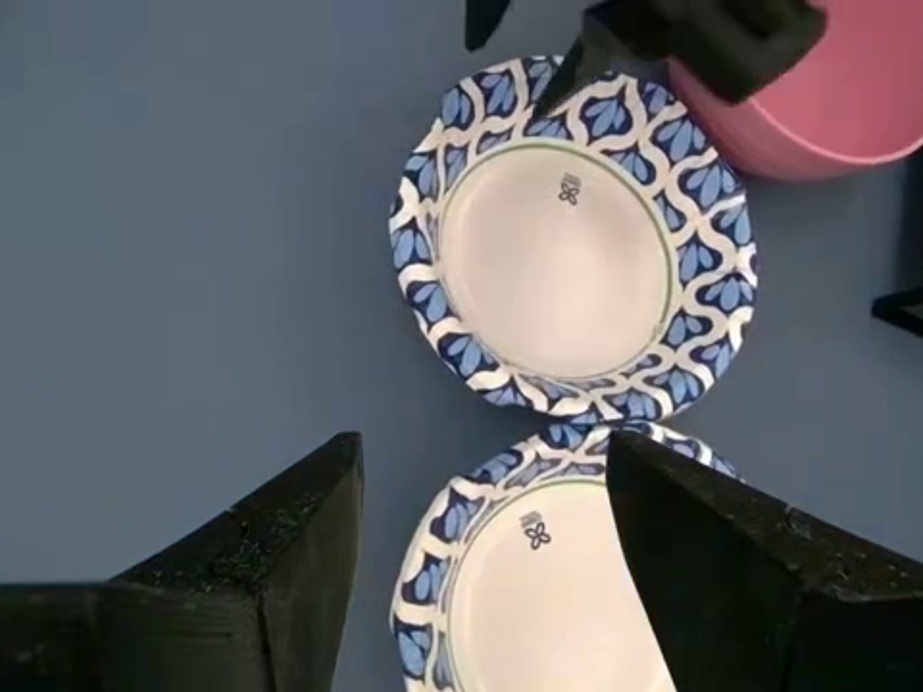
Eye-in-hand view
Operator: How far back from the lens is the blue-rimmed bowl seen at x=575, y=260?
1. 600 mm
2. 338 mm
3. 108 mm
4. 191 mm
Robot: 2
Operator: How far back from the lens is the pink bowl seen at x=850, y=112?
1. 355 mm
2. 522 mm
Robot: 1
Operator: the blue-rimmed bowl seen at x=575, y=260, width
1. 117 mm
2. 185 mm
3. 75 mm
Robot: 2
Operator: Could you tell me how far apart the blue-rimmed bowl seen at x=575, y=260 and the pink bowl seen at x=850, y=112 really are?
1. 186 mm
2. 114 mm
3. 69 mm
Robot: 1
